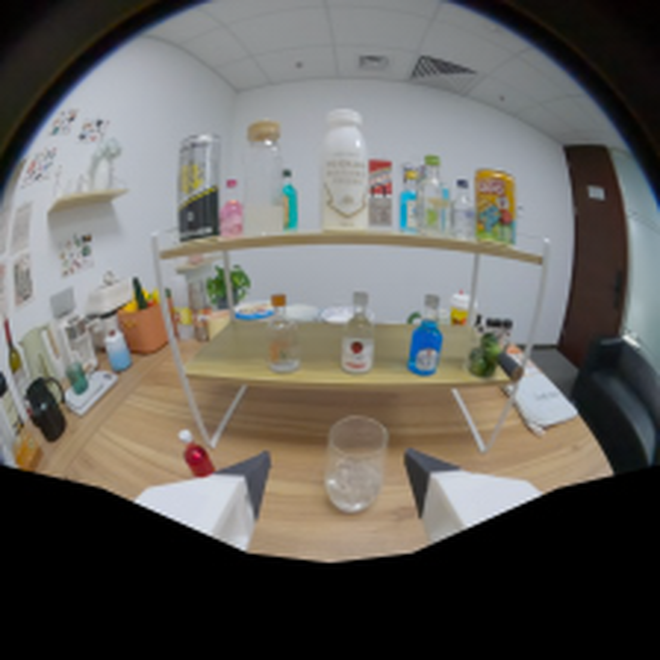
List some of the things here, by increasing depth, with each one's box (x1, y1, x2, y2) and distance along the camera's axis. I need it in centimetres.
1. yellow beverage can: [474, 168, 516, 245], 21.0 cm
2. white bottle: [321, 109, 368, 230], 21.2 cm
3. clear glass liquor bottle: [418, 156, 442, 236], 22.6 cm
4. black beverage can: [177, 136, 221, 242], 23.1 cm
5. glass jar with lid: [245, 121, 283, 236], 23.7 cm
6. small red bottle: [180, 430, 215, 477], 29.0 cm
7. blue liquor bottle: [410, 295, 442, 377], 29.3 cm
8. clear glass liquor bottle: [342, 292, 374, 374], 29.6 cm
9. clear drinking glass: [324, 415, 389, 513], 29.8 cm
10. clear glass liquor bottle: [268, 295, 301, 374], 31.0 cm
11. white bottle: [454, 180, 474, 242], 31.8 cm
12. clear glass liquor bottle: [401, 168, 418, 233], 31.8 cm
13. blue liquor bottle: [283, 168, 298, 230], 33.9 cm
14. small pink bottle: [221, 180, 242, 236], 34.6 cm
15. two-tier wooden shelf: [153, 230, 548, 451], 37.7 cm
16. white bottle: [171, 274, 194, 339], 71.4 cm

